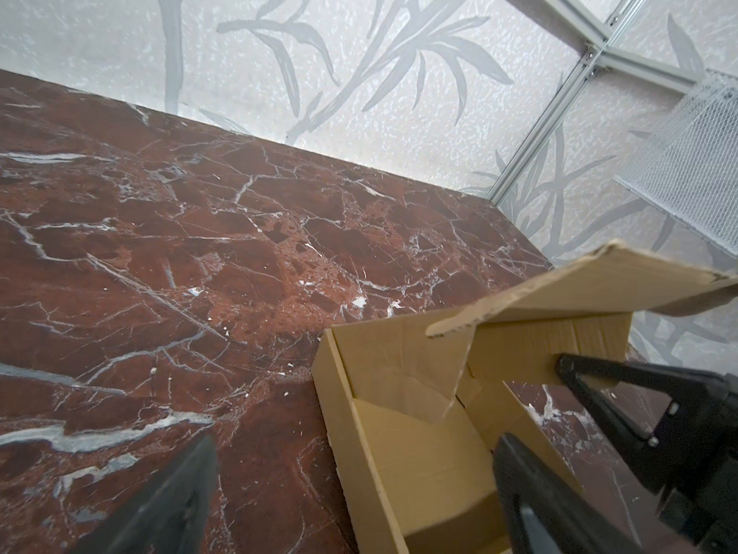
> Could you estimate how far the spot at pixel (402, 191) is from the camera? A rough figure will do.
26 in
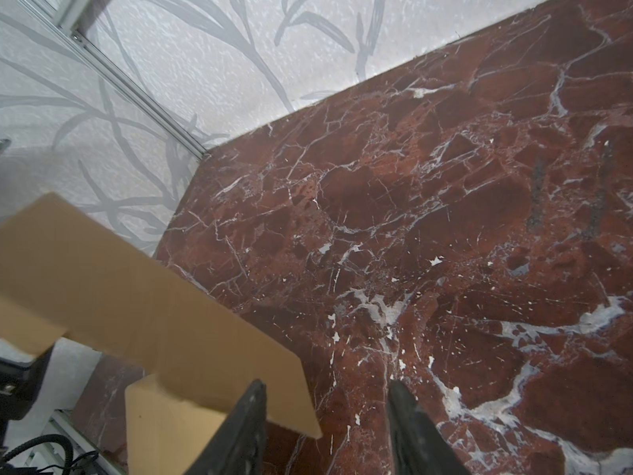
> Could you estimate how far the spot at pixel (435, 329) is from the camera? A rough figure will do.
10 in
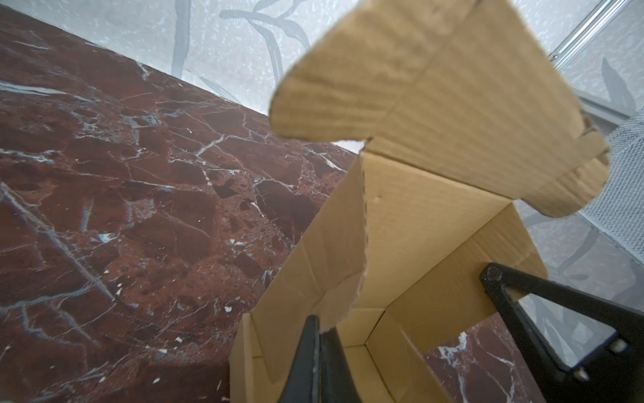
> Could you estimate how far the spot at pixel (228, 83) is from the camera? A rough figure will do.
20 in
